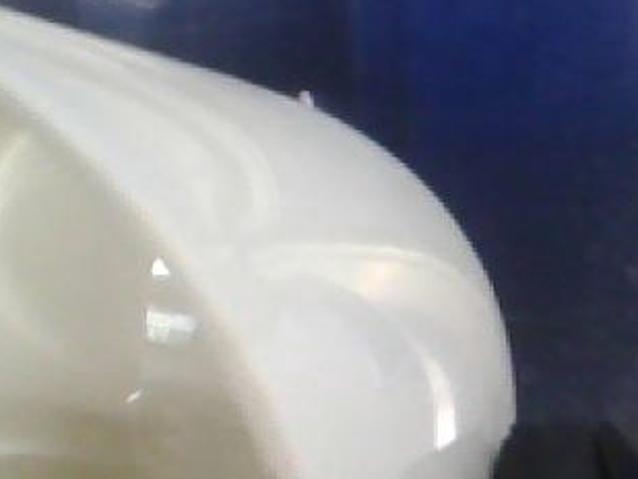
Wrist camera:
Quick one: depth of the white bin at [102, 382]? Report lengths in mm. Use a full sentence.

The range from the camera to the white bin at [102, 382] is 175 millimeters.

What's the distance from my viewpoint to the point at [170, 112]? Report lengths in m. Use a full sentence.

From the lens, the point at [170, 112] is about 0.100 meters away.

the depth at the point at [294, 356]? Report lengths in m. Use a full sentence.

The distance from the camera to the point at [294, 356] is 0.081 meters.

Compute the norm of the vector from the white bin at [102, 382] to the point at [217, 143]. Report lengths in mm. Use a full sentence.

The real-world distance between the white bin at [102, 382] and the point at [217, 143] is approximately 86 millimeters.

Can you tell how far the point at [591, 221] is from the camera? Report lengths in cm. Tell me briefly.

The point at [591, 221] is at a depth of 37.4 centimeters.

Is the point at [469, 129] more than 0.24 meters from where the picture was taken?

Yes.

